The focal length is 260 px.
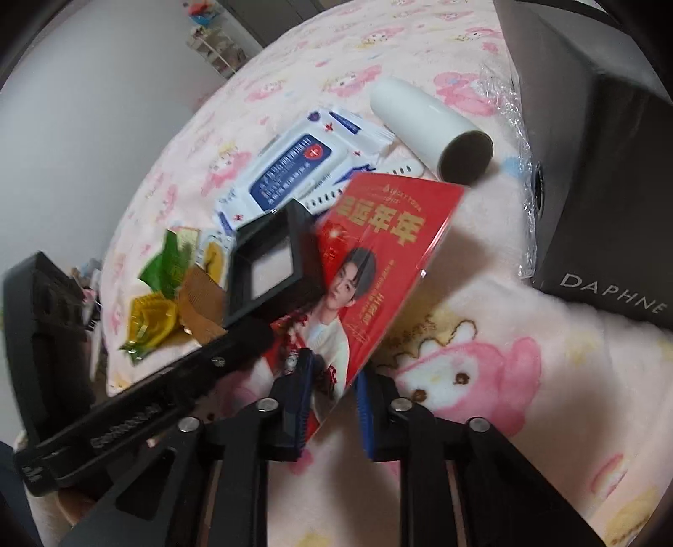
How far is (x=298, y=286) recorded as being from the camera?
12.7 centimetres

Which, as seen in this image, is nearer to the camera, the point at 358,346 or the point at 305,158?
the point at 358,346

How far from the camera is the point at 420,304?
0.116 metres

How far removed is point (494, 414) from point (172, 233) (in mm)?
284

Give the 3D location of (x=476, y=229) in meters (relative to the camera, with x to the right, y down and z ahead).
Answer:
(0.075, -0.031, 0.119)

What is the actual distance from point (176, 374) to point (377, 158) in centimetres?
18.3

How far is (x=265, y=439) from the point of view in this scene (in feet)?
0.216

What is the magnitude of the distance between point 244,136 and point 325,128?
0.565ft

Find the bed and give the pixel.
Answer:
[547,400]

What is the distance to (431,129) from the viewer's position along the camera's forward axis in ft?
0.390

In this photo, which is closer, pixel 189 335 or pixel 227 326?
pixel 227 326

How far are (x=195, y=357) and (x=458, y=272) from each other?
0.421 feet

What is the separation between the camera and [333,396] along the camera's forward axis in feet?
0.351

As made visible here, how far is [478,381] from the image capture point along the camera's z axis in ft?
0.300

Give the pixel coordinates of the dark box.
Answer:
[597,168]

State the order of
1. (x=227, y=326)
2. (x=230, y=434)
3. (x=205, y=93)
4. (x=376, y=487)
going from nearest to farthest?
(x=230, y=434) → (x=376, y=487) → (x=227, y=326) → (x=205, y=93)

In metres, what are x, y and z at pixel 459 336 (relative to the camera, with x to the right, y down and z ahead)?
(0.054, 0.021, 0.101)

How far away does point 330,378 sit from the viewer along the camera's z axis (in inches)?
4.39

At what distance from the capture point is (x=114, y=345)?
30.0 centimetres
